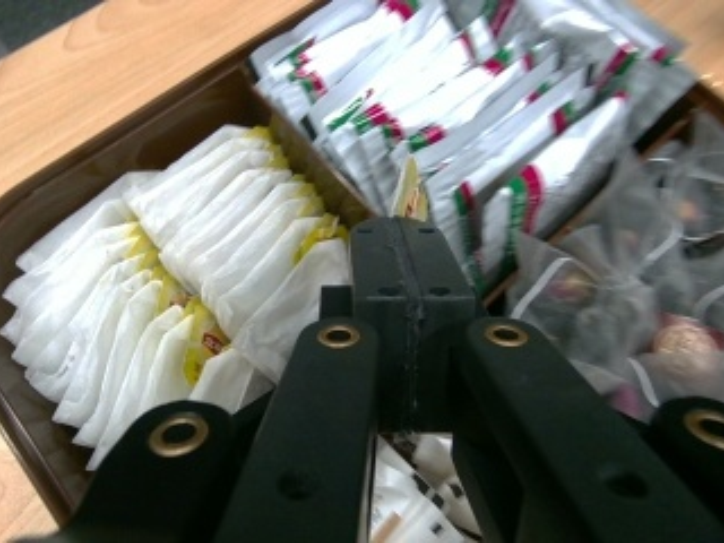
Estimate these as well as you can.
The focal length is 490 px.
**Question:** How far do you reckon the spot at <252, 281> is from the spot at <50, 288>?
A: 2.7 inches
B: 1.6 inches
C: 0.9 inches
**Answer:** A

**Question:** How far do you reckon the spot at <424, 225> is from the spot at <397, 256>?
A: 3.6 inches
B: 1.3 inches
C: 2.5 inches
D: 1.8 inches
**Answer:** B

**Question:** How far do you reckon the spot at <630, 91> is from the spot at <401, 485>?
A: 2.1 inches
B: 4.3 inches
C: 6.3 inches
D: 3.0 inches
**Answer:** C

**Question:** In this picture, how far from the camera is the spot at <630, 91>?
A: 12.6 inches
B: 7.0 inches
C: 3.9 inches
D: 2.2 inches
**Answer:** B

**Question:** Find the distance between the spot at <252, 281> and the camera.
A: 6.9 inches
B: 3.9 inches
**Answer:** A

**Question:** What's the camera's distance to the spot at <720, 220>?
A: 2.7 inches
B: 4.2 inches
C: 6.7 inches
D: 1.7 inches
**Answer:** C

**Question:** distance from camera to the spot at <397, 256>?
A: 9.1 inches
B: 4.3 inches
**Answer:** B

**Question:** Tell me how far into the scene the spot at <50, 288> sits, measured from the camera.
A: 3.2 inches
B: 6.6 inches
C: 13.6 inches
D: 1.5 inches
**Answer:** B

